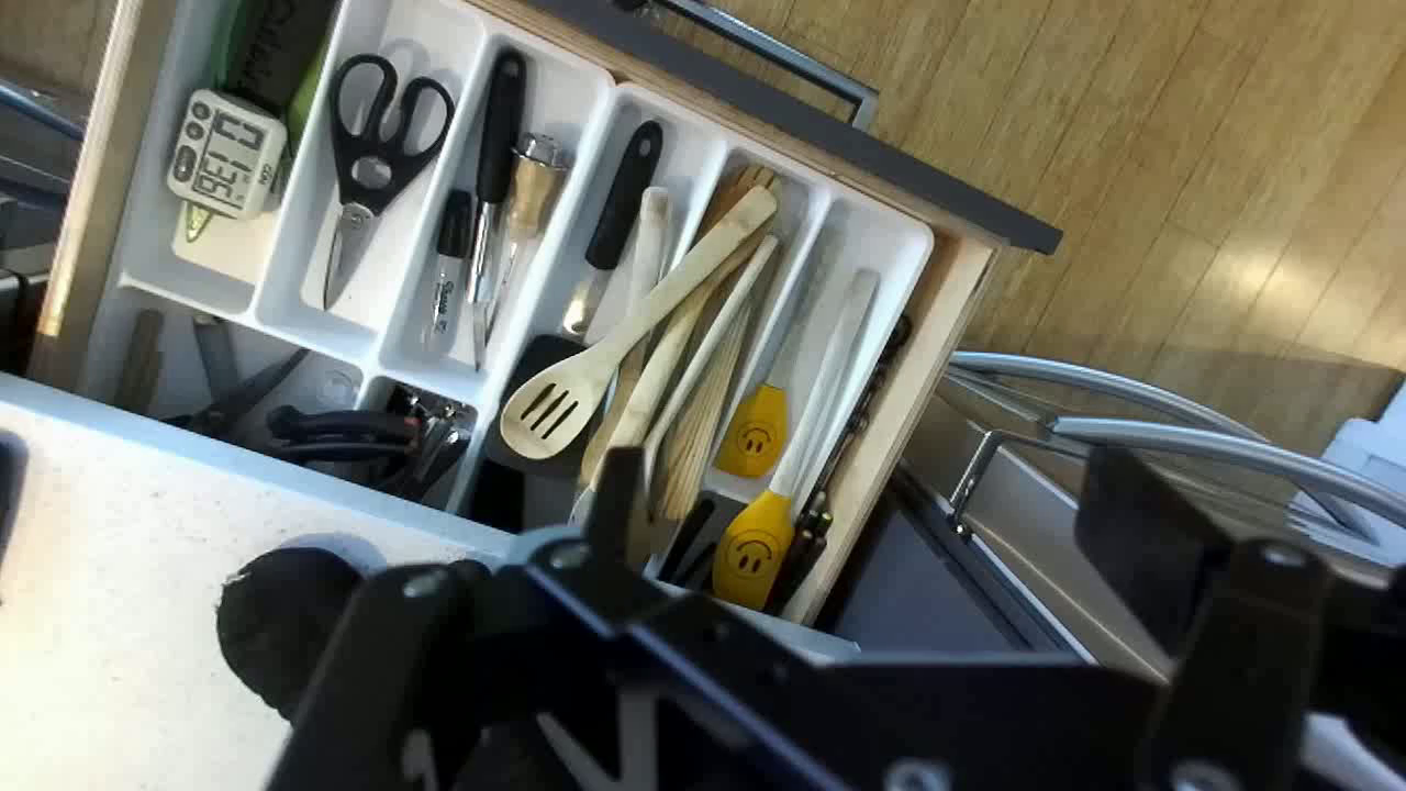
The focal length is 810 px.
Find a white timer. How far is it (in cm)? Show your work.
Pixel: (232, 138)
Opposite edges: (209, 209), (244, 101)
Span in the image = sqrt((244 - 209)^2 + (209 - 101)^2) = 114 px
True span ≈ 8.3 cm
Depth = focal length * true span / span in the image = 810 * 8.3 / 114 = 59.0 cm
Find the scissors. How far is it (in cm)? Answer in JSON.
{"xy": [378, 166], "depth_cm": 61.1}
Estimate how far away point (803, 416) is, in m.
0.70
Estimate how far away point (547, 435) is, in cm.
64.4
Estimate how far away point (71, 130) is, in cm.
86.6
